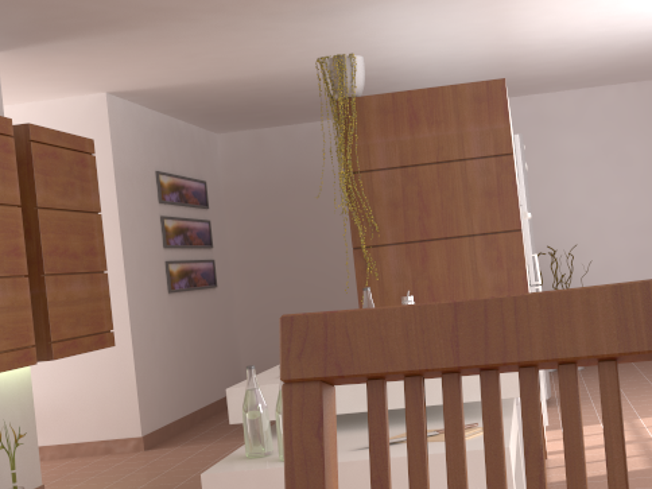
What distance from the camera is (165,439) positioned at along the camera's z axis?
28.8ft

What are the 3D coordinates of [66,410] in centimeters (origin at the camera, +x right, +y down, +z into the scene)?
(-180, 115, 841)

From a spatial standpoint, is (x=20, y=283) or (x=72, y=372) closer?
(x=20, y=283)

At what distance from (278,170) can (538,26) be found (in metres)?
4.17

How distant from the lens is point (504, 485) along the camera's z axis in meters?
0.91

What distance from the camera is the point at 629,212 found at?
10.7 metres

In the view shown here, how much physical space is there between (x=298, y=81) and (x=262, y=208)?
2684 mm

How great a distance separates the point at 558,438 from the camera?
6794 millimetres

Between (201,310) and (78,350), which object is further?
(201,310)

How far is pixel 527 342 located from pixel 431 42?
6966mm

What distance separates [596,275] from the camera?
1073 cm

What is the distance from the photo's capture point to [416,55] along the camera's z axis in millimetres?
8164

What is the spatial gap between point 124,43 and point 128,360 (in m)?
2.48

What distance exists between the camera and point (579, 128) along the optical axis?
10760 millimetres

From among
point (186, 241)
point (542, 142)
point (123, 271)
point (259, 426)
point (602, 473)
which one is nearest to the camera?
point (259, 426)

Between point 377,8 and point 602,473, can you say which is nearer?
point 602,473

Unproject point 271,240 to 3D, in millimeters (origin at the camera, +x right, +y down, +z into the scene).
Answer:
(-509, -38, 11238)

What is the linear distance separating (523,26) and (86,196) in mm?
2898

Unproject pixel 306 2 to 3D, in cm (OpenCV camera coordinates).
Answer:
(-10, -126, 622)

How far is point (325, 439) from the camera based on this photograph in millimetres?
956

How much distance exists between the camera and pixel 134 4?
5905 millimetres

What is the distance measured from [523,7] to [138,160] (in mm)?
3318

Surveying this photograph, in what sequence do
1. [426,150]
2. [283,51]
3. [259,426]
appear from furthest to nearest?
1. [283,51]
2. [426,150]
3. [259,426]
